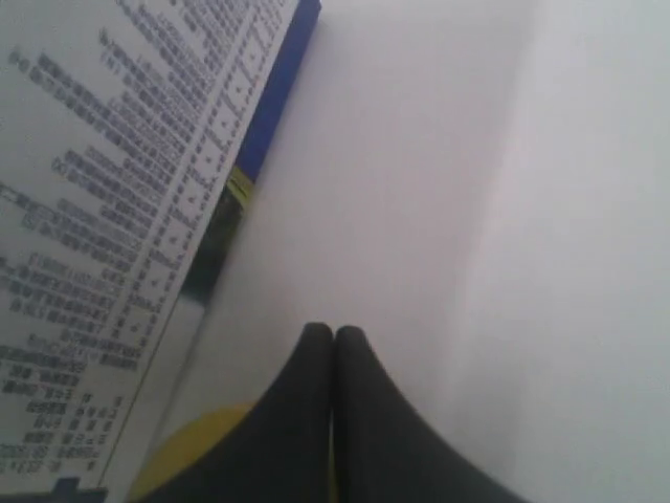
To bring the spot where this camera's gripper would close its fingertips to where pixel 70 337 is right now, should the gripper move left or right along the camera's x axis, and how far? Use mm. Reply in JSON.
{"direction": "left", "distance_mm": 62}

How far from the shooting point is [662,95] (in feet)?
0.512

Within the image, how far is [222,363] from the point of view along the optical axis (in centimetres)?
16.7

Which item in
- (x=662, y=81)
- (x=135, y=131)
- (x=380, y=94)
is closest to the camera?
(x=135, y=131)

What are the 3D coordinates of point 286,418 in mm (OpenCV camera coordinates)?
(-7, 29, 79)

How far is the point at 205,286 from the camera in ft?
0.556

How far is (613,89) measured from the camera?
6.36 inches

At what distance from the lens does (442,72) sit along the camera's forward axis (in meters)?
0.183

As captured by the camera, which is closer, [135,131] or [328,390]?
[328,390]

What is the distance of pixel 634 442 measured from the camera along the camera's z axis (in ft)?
0.413

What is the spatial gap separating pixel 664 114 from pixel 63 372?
17.8cm

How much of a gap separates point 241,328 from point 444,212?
76 mm

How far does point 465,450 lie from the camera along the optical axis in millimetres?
136

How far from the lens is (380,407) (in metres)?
0.083

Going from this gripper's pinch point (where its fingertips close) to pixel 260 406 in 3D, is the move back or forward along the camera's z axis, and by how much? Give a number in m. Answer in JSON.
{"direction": "back", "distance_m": 0.038}

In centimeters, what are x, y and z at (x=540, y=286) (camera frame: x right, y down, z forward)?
(5.8, 1.6, 14.6)

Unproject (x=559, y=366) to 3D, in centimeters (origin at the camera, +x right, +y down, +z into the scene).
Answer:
(6.0, 3.6, 13.7)

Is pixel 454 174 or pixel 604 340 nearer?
pixel 604 340

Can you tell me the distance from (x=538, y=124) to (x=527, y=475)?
0.102m

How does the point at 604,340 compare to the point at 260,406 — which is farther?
the point at 604,340

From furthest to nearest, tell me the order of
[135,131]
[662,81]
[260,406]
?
[662,81], [135,131], [260,406]

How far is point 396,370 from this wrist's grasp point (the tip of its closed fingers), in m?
0.036

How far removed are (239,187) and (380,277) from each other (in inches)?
2.26

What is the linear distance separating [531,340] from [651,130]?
7.2cm

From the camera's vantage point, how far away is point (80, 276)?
12.3cm

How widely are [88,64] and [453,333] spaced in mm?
115

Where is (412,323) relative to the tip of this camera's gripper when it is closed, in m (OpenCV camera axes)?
(0.024, -0.004, 0.033)
